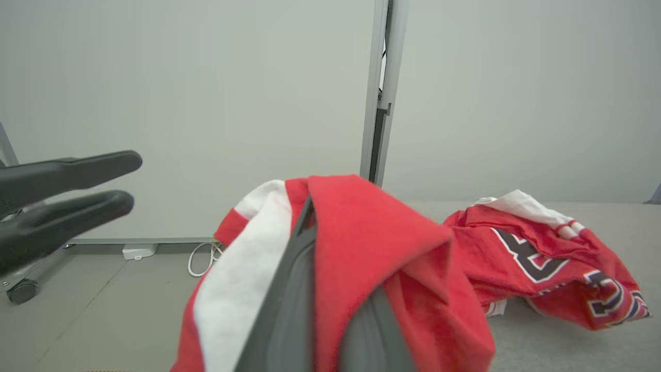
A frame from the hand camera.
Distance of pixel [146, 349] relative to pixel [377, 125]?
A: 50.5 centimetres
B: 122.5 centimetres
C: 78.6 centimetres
C
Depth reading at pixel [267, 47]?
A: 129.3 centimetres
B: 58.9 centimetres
B
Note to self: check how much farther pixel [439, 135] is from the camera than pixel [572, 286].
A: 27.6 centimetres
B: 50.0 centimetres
B
